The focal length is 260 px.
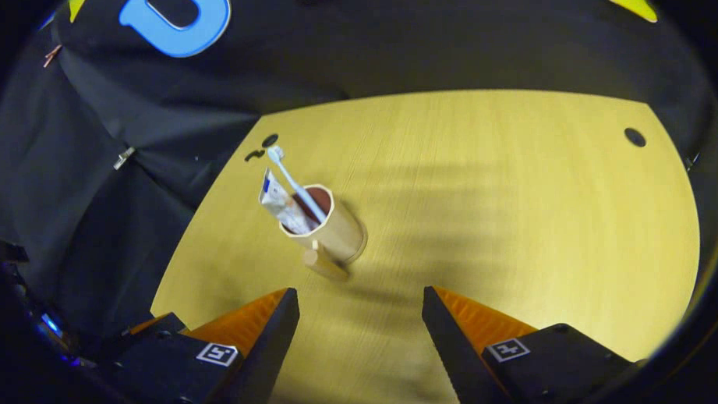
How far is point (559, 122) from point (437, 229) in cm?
32.6

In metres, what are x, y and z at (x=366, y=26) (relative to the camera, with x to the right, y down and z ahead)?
(0.015, -0.325, 0.316)

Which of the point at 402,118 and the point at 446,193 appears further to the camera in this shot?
the point at 402,118

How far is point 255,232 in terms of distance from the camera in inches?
17.59

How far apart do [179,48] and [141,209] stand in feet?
2.22

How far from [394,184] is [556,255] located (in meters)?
0.27

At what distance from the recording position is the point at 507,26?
24.3 cm

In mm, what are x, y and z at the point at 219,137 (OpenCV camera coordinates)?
(-467, -237, 720)

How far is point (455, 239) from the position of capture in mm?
311

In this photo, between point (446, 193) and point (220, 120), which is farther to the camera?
point (220, 120)

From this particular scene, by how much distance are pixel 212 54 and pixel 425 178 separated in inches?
21.24

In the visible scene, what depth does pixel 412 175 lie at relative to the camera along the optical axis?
0.40m

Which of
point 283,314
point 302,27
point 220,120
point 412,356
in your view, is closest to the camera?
point 283,314

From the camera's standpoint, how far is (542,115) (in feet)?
1.14

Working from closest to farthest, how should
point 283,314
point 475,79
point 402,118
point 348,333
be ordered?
point 283,314 < point 348,333 < point 475,79 < point 402,118

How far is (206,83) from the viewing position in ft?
1.65

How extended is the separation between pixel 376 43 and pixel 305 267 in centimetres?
44.1

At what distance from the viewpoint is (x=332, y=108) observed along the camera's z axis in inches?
23.49

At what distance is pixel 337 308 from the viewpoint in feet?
1.03

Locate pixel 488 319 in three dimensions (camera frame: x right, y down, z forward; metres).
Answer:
(0.061, 0.065, 0.096)

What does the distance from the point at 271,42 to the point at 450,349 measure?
21.50 inches

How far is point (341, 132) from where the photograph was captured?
52.7cm
